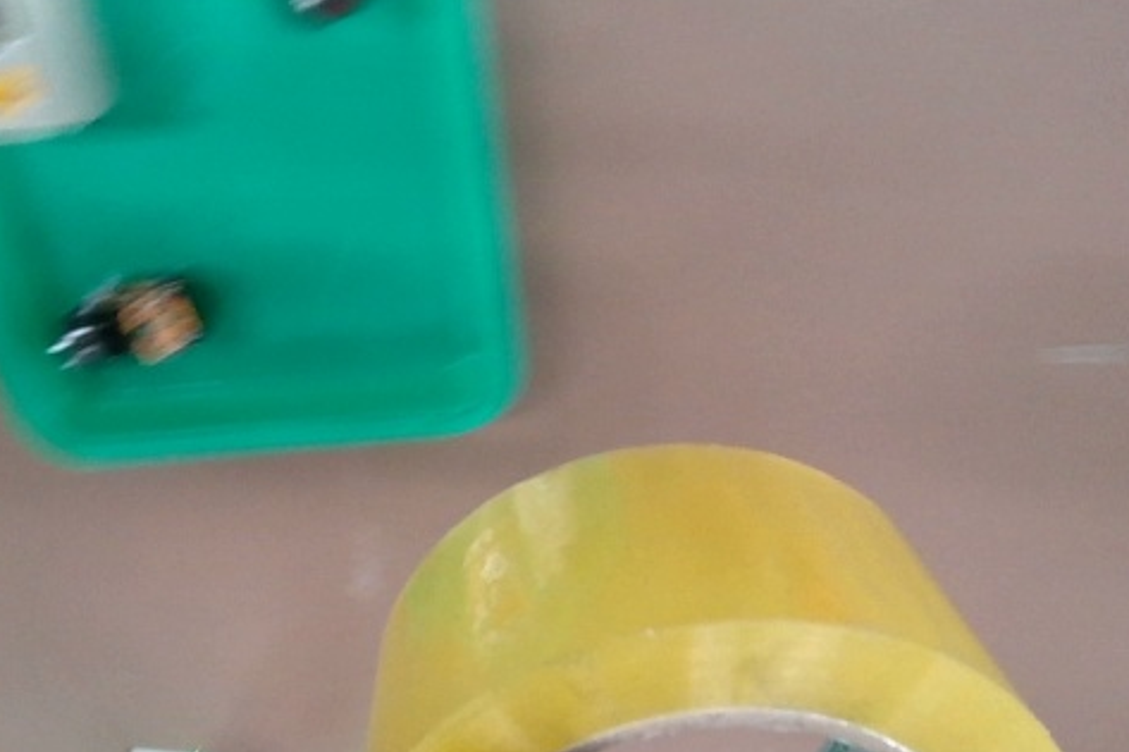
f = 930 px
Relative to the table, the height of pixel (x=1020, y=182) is 0.000 m.
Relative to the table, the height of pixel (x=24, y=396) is 0.028 m.
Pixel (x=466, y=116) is 0.027 m above the table.
